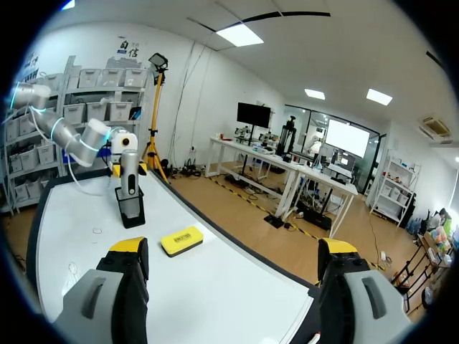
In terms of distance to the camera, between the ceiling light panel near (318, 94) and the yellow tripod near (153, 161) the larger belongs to the ceiling light panel.
